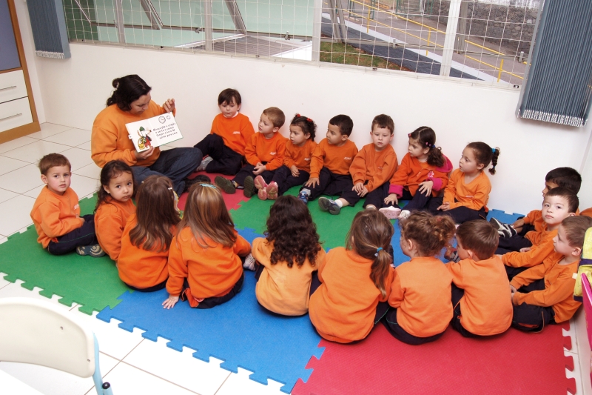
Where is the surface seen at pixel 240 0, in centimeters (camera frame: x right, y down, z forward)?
(-48, -173, 402)

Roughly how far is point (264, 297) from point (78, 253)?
1334 millimetres

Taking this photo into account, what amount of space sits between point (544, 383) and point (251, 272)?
62.9 inches

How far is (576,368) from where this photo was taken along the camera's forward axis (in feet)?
7.07

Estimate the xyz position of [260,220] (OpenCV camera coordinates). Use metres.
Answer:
(-0.26, 0.17, 3.37)

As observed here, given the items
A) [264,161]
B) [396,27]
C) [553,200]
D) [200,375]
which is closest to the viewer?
[200,375]

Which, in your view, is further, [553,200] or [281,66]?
[281,66]

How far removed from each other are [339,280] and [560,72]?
2.08 m

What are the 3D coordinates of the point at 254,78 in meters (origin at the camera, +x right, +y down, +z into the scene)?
(-0.36, -1.04, 4.01)

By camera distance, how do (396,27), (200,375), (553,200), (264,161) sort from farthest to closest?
1. (264,161)
2. (396,27)
3. (553,200)
4. (200,375)

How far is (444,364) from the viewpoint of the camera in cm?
216

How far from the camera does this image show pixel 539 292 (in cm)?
231

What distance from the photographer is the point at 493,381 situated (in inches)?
81.5

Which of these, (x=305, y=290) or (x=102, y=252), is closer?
(x=305, y=290)

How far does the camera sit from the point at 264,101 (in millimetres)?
4043

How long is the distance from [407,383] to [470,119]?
210 centimetres

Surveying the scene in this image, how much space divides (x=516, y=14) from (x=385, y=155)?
131cm

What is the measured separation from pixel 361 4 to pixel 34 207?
268cm

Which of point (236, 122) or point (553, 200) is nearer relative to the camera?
point (553, 200)

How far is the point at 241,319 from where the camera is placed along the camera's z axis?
2.40 metres

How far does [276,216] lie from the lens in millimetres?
2309

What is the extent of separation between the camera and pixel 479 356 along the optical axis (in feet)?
7.23

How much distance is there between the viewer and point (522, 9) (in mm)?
3049
